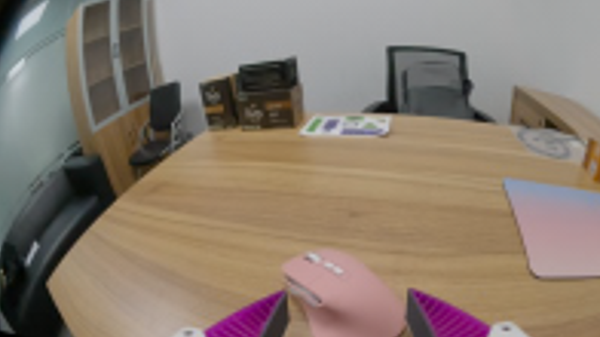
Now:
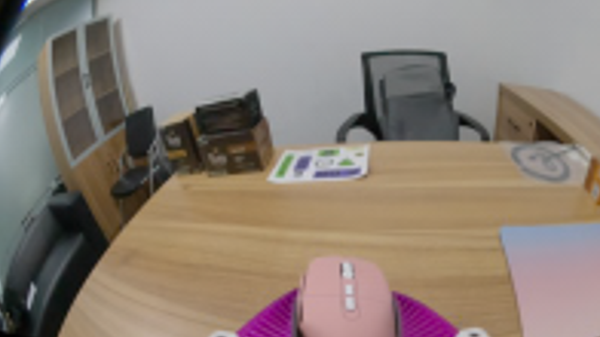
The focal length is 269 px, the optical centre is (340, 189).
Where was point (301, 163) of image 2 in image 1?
[329, 124]
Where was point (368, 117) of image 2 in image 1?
[390, 105]
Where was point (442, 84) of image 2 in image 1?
[460, 80]
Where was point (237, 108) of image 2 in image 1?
[278, 69]
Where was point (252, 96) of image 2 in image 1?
[292, 61]
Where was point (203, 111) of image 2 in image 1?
[245, 71]
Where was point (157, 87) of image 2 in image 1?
[185, 65]
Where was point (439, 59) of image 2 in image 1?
[459, 58]
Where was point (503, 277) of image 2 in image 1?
[506, 212]
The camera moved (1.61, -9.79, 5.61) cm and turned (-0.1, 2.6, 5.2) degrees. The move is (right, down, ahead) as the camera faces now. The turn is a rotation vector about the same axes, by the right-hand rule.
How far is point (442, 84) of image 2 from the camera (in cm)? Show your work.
In image 1: (460, 80)
Lens distortion: too large to triangulate
Estimated depth ~ 107.2 cm
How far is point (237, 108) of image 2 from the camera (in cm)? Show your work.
In image 1: (278, 69)
Lens distortion: too large to triangulate
Estimated depth ~ 49.9 cm
